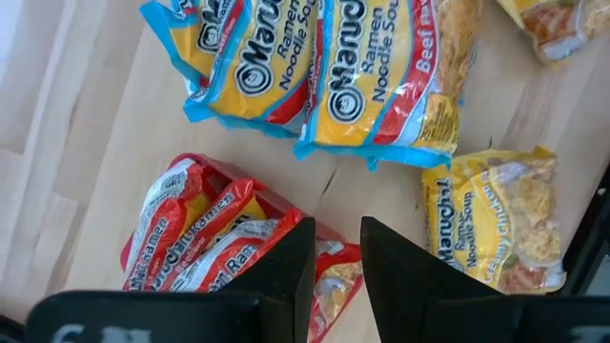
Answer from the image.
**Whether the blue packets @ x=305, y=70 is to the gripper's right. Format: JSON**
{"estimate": false}

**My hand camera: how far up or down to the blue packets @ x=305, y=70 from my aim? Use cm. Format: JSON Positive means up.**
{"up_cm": 5}

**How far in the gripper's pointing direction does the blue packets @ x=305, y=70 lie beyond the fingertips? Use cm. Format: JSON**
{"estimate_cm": 11}

